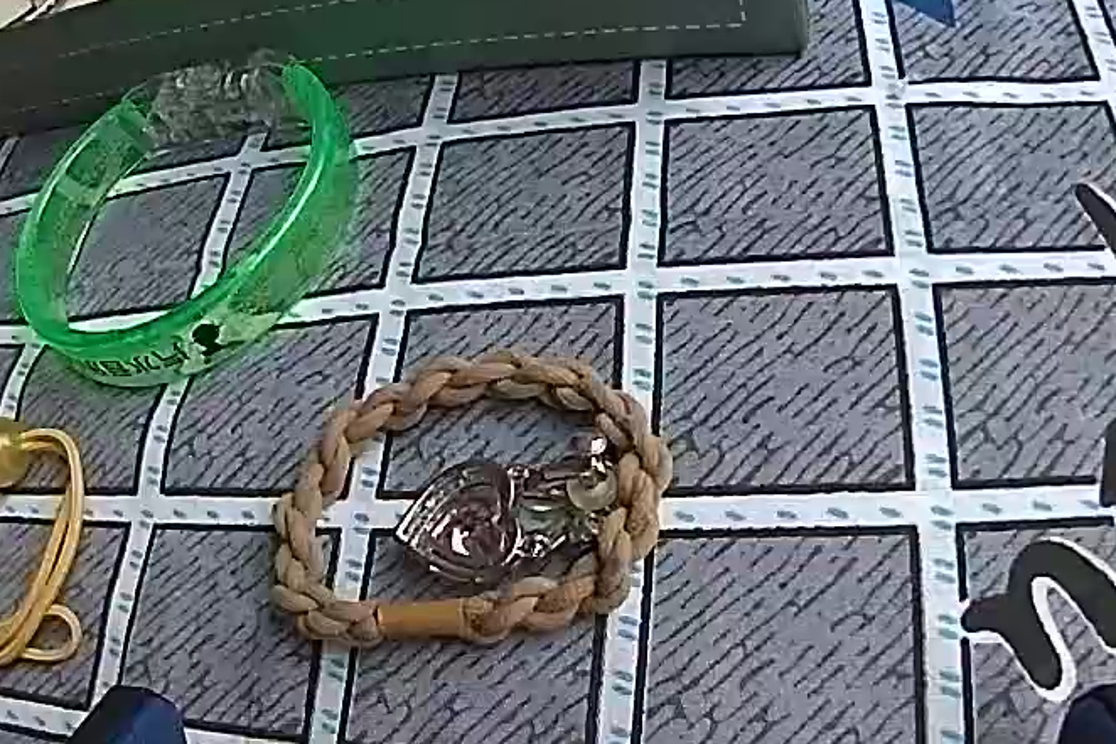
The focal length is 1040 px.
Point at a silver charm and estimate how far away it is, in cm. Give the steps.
Location: (481, 525)
Edges: (497, 463), (521, 575)
Span in the image = sqrt((521 - 497)^2 + (575 - 463)^2) = 115 px
Real span: about 1.7 cm
Distance from the camera = focal length * real span / span in the image = 1040 * 1.7 / 115 = 15.4 cm
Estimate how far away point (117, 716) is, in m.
0.10
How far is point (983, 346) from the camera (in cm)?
14.8
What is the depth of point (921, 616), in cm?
13.2
